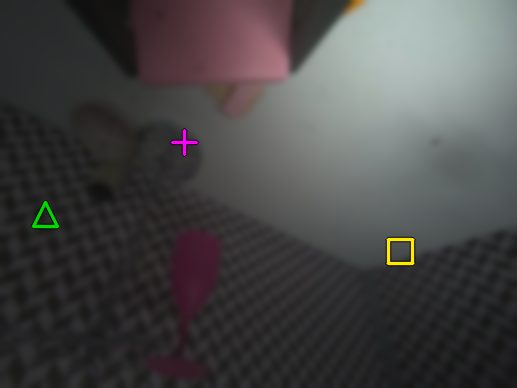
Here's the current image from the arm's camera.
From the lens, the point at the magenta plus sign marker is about 39.4 cm away.
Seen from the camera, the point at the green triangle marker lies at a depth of 34.1 cm.
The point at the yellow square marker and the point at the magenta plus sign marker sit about 63.7 cm from each other.
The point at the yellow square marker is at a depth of 68.3 cm.
